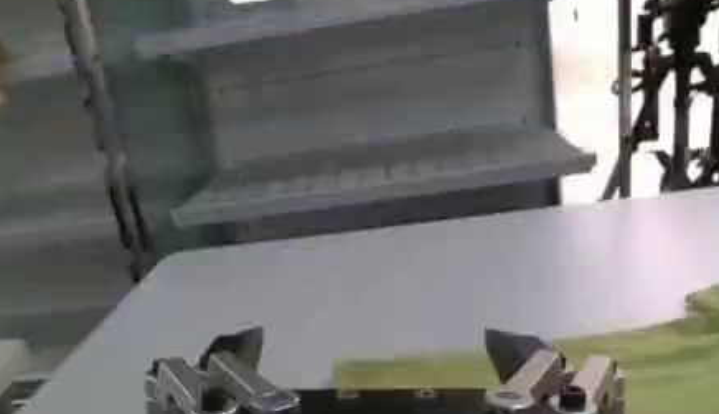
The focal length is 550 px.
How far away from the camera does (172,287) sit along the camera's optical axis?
0.63 meters

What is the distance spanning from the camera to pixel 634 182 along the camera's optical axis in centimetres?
144.4

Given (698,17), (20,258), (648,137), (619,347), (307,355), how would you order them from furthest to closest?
(20,258)
(648,137)
(698,17)
(307,355)
(619,347)

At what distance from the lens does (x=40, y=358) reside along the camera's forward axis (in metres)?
1.34

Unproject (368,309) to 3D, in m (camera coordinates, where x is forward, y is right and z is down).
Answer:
(0.512, 0.008, 0.096)

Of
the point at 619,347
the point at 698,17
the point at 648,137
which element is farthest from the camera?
the point at 648,137

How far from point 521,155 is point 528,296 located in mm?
727

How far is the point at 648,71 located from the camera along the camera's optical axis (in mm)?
1284

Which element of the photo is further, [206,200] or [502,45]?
[502,45]

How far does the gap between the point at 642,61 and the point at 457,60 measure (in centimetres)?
43.3

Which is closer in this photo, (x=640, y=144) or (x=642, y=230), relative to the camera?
(x=642, y=230)

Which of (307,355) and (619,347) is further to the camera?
(307,355)

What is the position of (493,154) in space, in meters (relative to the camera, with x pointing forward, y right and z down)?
(1.214, 0.296, -0.117)

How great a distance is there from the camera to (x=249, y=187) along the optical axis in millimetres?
1290

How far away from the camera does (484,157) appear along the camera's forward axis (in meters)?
1.20

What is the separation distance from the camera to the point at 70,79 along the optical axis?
4.785 feet

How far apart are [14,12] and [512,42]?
1328mm

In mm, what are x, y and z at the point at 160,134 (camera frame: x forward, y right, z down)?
(1203, -445, -162)

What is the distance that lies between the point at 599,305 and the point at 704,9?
967mm

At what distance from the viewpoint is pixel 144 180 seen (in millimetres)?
1120

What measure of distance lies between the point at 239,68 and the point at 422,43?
483 mm

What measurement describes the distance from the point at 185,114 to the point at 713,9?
120.3cm

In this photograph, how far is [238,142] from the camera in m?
1.49
